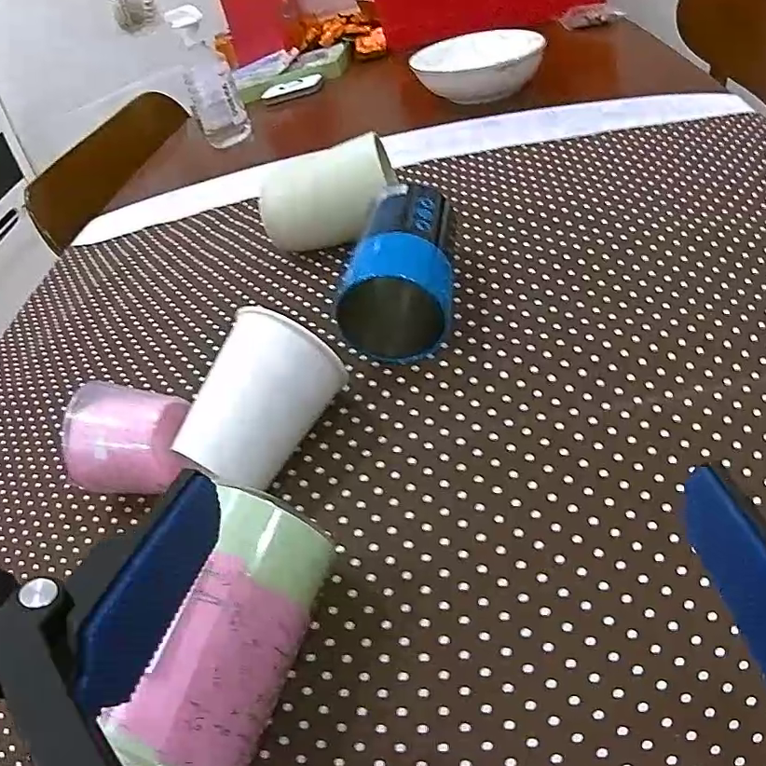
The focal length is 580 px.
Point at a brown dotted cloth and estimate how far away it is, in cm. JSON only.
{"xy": [526, 690], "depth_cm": 19.1}
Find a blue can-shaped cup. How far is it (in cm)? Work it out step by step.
Location: (391, 311)
Edges: (346, 269), (452, 276)
Apparent span = √((452 − 346)² + (276 − 269)²) = 106 px
Actual span ≈ 6.1 cm
Depth = focal length × actual span ÷ apparent span = 580 × 6.1 ÷ 106 = 33.4 cm
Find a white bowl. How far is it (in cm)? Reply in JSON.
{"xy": [458, 80], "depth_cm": 62.3}
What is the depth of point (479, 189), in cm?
48.7
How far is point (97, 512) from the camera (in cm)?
30.0
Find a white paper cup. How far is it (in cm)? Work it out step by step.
Location: (272, 378)
Edges: (210, 369), (305, 435)
Apparent span = √((305 − 210)² + (435 − 369)²) = 116 px
Actual span ≈ 6.1 cm
Depth = focal length × actual span ÷ apparent span = 580 × 6.1 ÷ 116 = 30.5 cm
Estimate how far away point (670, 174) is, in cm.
45.0
